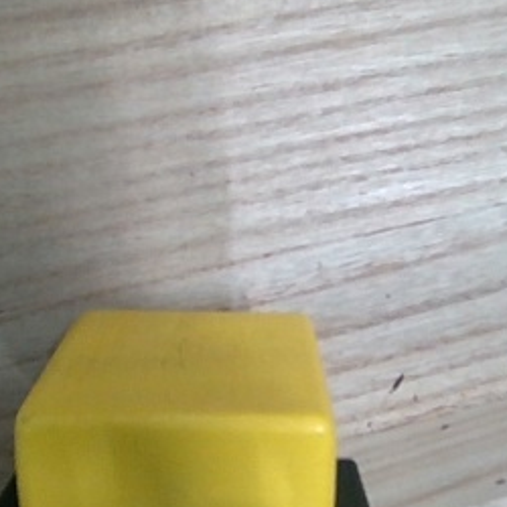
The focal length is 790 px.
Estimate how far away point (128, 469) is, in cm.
11.8
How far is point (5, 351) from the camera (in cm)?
18.3
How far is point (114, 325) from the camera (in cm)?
15.8
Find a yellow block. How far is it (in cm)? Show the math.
Position in the image: (175, 435)
Endpoints: (21, 498), (333, 498)
Apparent size = 333 - 21 = 312 px
Physical size: about 4.8 cm
Depth = focal length * physical size / apparent size = 790 * 4.8 / 312 = 12.2 cm
